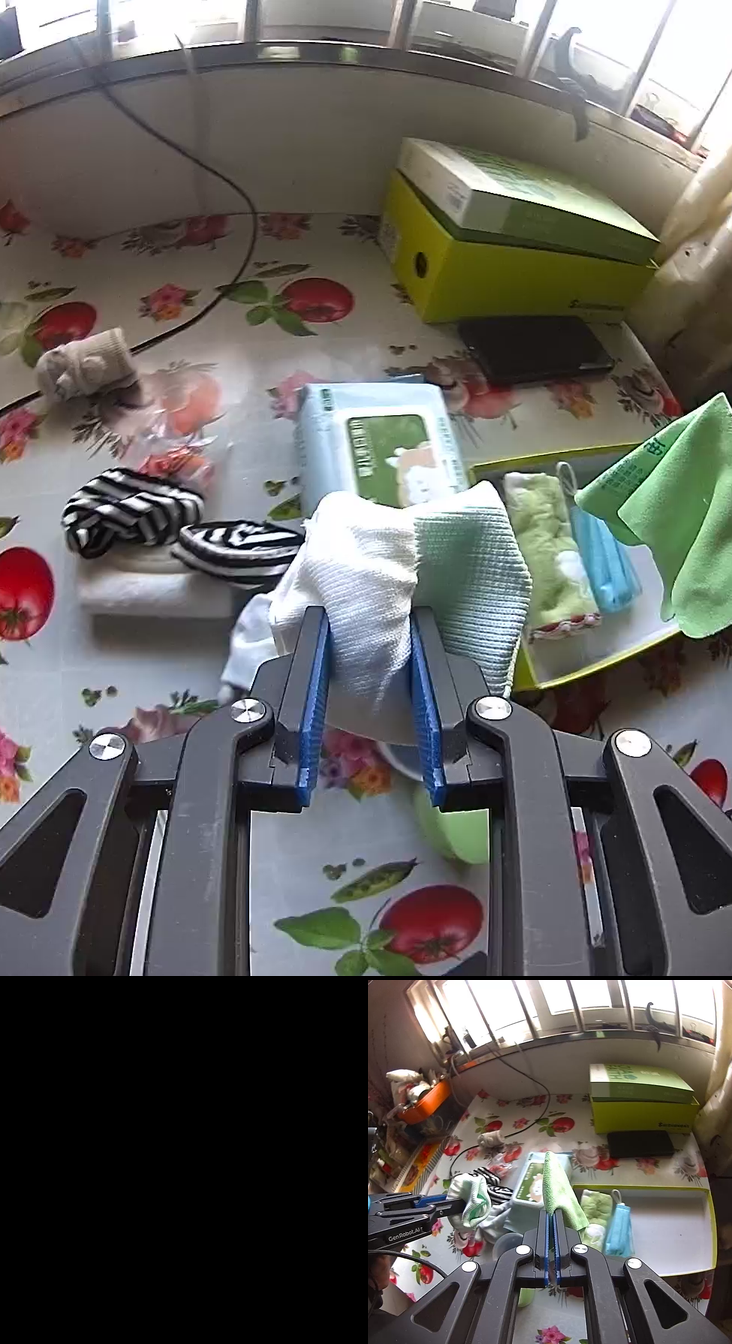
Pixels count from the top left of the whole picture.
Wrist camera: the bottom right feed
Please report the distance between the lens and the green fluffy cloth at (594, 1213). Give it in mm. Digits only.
266
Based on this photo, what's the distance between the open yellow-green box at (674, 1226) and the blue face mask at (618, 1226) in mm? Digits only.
118
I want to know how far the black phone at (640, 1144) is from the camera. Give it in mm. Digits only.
357
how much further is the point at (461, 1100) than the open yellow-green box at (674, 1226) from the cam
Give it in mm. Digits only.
421
